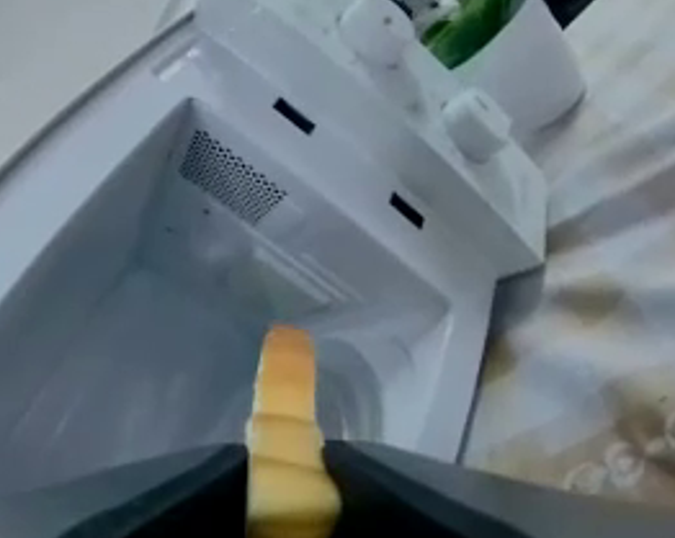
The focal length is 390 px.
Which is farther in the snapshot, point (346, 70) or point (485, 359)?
point (485, 359)

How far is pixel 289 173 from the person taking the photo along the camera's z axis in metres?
0.174

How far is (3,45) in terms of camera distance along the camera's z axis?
2526 mm

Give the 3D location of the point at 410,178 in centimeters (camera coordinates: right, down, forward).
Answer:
(3.9, -4.7, 20.2)

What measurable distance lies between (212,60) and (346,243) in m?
0.112

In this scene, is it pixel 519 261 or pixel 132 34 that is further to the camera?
pixel 132 34

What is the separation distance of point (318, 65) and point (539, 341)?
18.6 centimetres

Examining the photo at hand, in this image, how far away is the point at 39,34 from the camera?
8.227ft

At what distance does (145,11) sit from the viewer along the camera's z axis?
246.9 cm

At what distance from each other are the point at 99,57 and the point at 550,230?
3.810 metres

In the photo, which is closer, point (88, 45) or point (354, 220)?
point (354, 220)

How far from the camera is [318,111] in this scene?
7.17 inches

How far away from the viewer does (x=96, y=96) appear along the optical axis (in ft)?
0.411

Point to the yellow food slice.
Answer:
(282,392)

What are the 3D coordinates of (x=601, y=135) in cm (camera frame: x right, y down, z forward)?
(19.3, -9.3, 25.0)

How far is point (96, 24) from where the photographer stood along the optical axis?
2.513m

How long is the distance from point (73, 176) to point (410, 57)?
0.177 m

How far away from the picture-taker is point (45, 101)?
3012 mm
